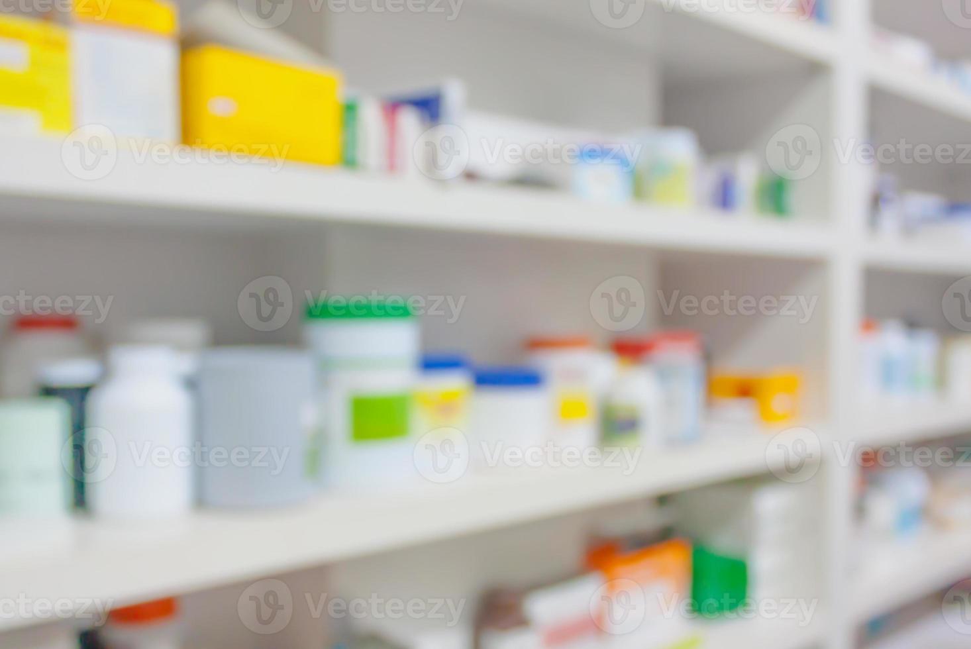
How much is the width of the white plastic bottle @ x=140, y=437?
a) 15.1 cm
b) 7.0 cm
b
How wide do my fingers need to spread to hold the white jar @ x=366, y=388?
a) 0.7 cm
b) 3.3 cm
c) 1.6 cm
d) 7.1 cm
d
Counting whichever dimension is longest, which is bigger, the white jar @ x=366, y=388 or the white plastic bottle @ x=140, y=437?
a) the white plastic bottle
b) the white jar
b
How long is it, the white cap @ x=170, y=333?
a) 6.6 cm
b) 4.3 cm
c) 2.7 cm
a
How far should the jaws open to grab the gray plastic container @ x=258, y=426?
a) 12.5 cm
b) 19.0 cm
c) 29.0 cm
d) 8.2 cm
d
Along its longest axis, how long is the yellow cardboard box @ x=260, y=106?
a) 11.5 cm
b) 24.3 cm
a
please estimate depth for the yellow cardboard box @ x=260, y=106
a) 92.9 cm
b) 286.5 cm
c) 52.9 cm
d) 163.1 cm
a
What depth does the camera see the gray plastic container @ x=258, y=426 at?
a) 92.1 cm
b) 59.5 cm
a
